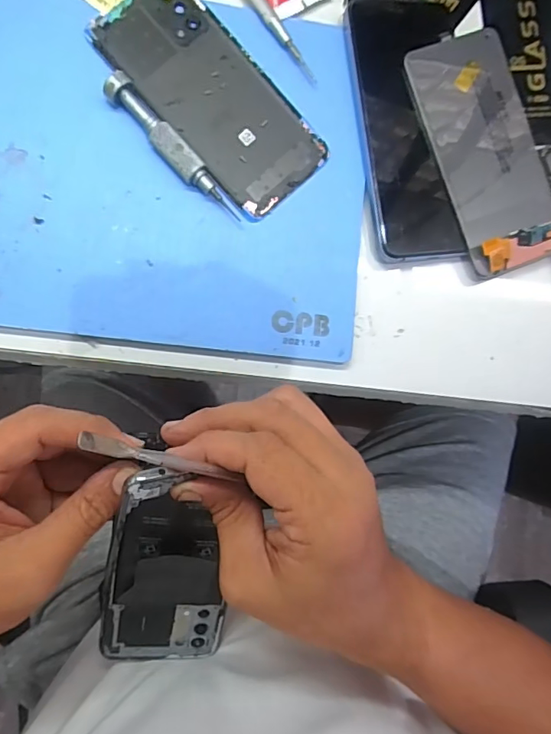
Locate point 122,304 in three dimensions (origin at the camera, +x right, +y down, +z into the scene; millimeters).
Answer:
(-92, -38, 299)

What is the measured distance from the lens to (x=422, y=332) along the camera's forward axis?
0.335m

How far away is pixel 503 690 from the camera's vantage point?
0.873 feet

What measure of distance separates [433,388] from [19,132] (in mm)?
305

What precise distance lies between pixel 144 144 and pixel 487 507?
48.0 cm

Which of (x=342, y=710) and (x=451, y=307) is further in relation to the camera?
(x=451, y=307)

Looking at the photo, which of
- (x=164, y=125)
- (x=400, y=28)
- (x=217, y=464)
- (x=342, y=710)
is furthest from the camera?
(x=400, y=28)

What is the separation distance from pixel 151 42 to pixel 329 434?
0.267 m

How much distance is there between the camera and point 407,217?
327mm

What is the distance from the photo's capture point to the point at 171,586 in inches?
11.11

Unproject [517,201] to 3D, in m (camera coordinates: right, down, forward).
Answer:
(0.163, -0.111, 0.339)

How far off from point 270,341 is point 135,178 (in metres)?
0.130

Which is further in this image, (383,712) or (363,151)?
(363,151)

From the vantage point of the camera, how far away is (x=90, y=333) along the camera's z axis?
0.965 feet

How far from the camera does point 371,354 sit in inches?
12.89

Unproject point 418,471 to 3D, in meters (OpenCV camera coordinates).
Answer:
(0.156, 0.113, 0.535)

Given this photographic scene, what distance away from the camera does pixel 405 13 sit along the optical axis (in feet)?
1.098

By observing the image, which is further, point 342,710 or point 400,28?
point 400,28

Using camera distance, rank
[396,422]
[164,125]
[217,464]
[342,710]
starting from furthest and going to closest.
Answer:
[396,422] > [164,125] > [342,710] > [217,464]

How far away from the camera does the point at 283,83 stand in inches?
12.73

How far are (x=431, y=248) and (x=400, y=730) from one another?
28.9 centimetres

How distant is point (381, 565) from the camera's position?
0.229m

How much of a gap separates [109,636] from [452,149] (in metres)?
0.375
